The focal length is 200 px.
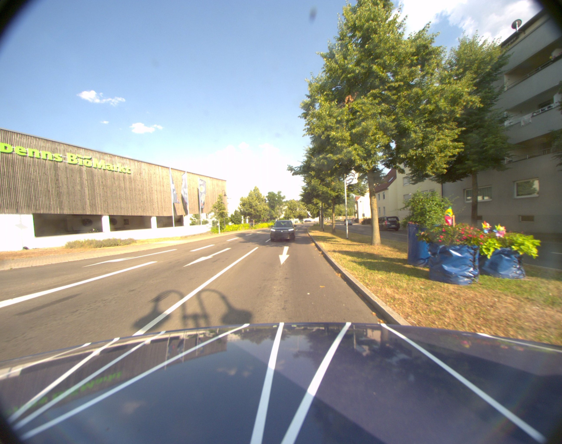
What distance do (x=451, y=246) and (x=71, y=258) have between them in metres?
15.5

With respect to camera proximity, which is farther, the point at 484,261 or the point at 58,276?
the point at 58,276

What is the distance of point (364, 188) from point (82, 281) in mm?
18865

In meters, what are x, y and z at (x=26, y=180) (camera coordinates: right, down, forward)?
(-18.20, -3.09, 14.05)

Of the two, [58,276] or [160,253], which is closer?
[58,276]

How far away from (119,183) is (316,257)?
21164mm

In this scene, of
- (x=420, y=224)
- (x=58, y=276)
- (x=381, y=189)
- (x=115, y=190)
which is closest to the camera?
(x=420, y=224)

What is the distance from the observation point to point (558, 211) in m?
12.5

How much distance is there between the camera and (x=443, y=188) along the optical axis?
21.6 m

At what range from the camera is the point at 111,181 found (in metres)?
18.8

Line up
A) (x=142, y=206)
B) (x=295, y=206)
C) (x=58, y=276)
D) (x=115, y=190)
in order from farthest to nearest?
(x=295, y=206) > (x=142, y=206) > (x=115, y=190) > (x=58, y=276)

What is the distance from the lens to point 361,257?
788cm

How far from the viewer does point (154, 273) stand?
22.5 feet

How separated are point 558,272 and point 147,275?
39.9 feet

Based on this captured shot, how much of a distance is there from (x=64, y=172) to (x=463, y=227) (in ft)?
118

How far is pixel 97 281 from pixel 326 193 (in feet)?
54.5

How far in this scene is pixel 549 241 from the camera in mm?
11081

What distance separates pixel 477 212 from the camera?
17889 mm

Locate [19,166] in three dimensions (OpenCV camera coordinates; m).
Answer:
(-18.36, -4.04, 13.79)

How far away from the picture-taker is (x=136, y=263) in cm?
888

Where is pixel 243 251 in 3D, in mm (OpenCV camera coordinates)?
(-2225, 1557, 11347)

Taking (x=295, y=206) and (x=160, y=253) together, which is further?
(x=295, y=206)

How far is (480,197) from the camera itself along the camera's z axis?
17942mm
